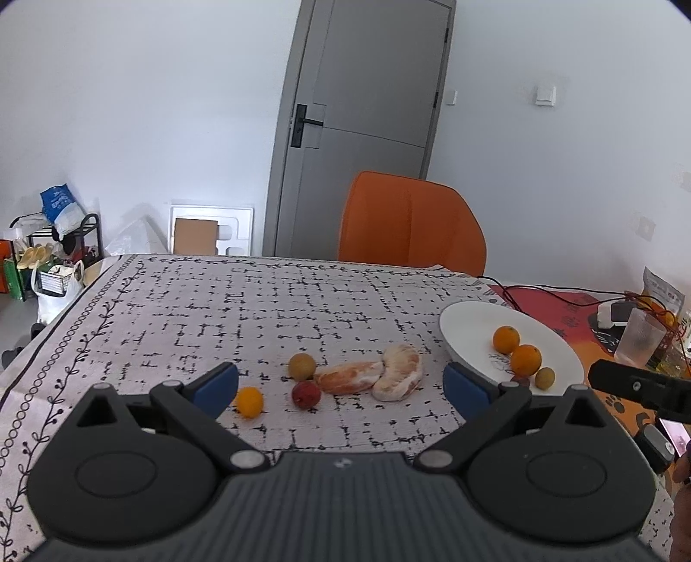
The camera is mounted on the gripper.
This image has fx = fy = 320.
is the orange chair at (x=410, y=225) down or up from the red fruit at (x=305, y=394) in the photo? one word answer Answer: up
From the camera's view, to reach the orange chair at (x=410, y=225), which way must the red fruit at (x=305, y=394) travel horizontally? Answer: right
Which way across the photo must the brown round fruit at (x=302, y=366) be dragged so that it reaches the white plate at (x=467, y=322)? Answer right or left. Answer: right
Which way sideways should the small yellow-green fruit at (x=545, y=377) move so that it sits halfway across the photo horizontally? Answer: left
If the white plate at (x=467, y=322) were slid to the orange chair at (x=410, y=225), which way would it move in the image, down or up? Answer: up
